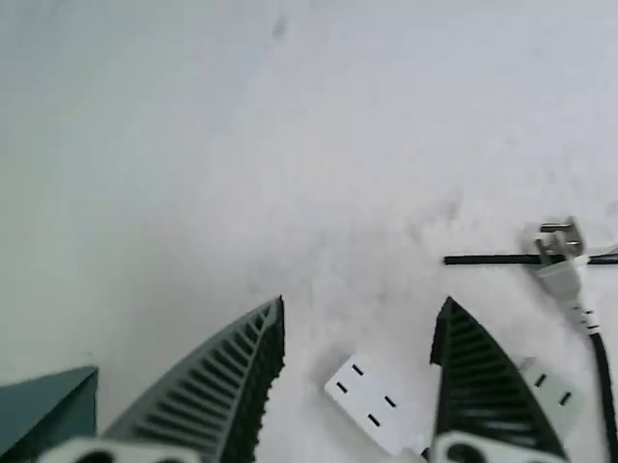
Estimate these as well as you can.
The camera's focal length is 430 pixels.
Q: What's the camera depth reading for the white two-prong plug at (561, 281) in cm?
A: 23.9 cm.
Q: Which object has the greater depth, the white outlet socket at (372, 406) or the white table at (194, 145)?
A: The white table.
Q: How far does point (480, 168) lie from the point of view of this shot in cm?
A: 28.0 cm.
Q: What's the distance to point (506, 84) from the camera position in cm?
A: 30.0 cm.
